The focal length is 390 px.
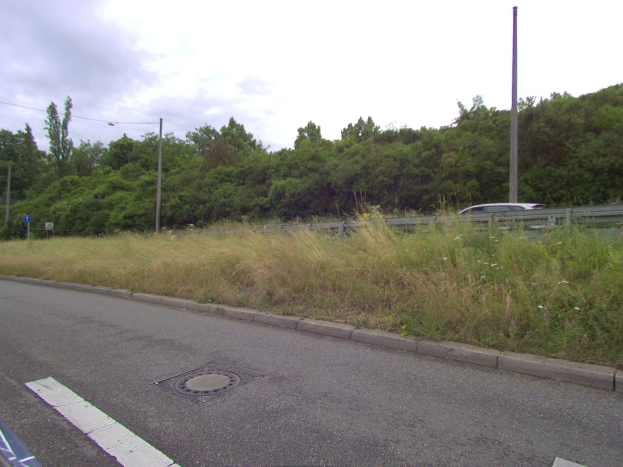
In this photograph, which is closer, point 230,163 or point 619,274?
point 619,274

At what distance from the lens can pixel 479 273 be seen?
5.81 metres

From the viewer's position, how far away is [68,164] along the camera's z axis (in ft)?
224

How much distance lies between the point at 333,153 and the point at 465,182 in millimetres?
15029

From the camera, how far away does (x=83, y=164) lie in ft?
258

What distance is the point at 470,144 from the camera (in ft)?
77.1

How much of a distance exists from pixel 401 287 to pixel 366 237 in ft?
5.33

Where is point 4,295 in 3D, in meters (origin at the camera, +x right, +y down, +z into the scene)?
(-8.40, 1.64, 10.47)

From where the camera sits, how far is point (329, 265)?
7077 millimetres

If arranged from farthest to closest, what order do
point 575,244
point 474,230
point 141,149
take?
point 141,149, point 474,230, point 575,244

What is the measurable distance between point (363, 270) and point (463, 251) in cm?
178

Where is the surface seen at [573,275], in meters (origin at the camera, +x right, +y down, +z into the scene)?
(3.52, 0.55, 5.30)

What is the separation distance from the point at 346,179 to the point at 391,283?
20.6m

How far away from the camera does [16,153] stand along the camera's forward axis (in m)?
76.8

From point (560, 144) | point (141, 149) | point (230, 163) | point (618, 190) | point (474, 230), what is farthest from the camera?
point (141, 149)

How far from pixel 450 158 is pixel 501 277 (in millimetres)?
17932

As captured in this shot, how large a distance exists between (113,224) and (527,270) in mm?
43122

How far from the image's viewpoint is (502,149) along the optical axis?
877 inches

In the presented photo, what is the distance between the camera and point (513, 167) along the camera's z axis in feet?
64.6

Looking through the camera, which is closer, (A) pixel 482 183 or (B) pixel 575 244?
(B) pixel 575 244

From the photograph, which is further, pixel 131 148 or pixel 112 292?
pixel 131 148

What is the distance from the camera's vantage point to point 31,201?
6280 cm

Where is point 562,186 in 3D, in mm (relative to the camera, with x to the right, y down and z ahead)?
(12658, -2291, 19835)
